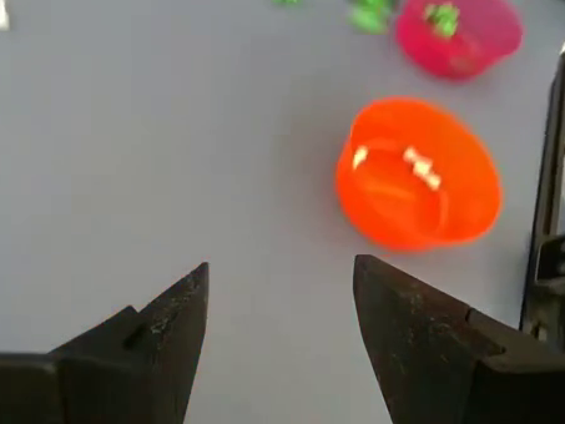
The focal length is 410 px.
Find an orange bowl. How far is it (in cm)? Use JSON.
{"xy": [414, 216], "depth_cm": 31.5}
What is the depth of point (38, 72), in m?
0.30
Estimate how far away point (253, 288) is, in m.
0.26
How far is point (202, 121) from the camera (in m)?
0.31
